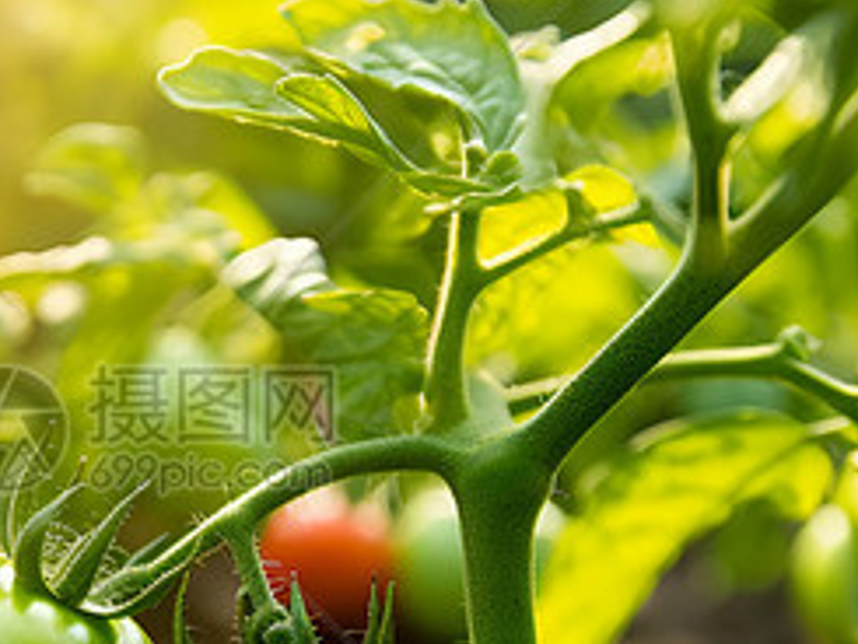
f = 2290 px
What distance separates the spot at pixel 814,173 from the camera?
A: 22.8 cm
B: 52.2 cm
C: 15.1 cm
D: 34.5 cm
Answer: D
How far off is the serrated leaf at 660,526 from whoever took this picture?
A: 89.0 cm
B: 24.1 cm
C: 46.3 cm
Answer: C
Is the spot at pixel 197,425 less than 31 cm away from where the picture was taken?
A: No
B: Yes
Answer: A
